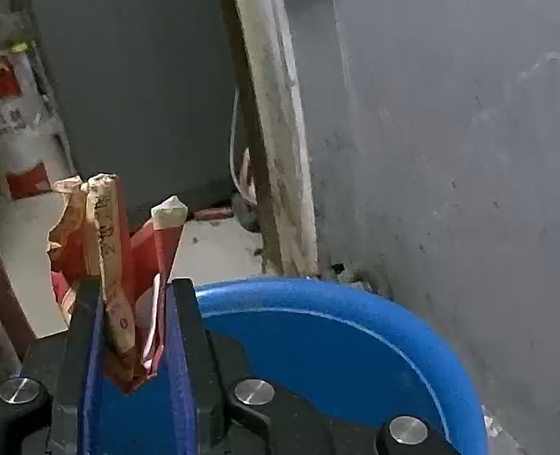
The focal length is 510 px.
How long would a straight line from the surface at column 48, row 60 to the crumpled red-and-tan wrapper located at column 115, row 266 be? Tell me briefly.

roughly 98.6 centimetres

Compute the depth difference, the surface at column 146, row 71 minus the surface at column 467, row 142. Tell me briefly.

It's 45.2 centimetres farther away.

Need depth of the crumpled red-and-tan wrapper located at column 115, row 266 from the camera. Answer in a sentence.

The camera is 12.0 centimetres from the crumpled red-and-tan wrapper located at column 115, row 266.

Would you say the surface at column 343, row 324 or the surface at column 526, row 178 is farther from the camera? Tell me briefly.

My answer is the surface at column 526, row 178.

What is the depth value of the surface at column 553, row 217? Tell me briefly.

The depth is 48.5 centimetres.

Camera-to-surface at column 48, row 60 range? Tell me briefly.

Approximately 92.9 centimetres.

How far is the surface at column 539, row 223 from where the picture was taken? Answer in a sentence.

The camera is 51.0 centimetres from the surface at column 539, row 223.

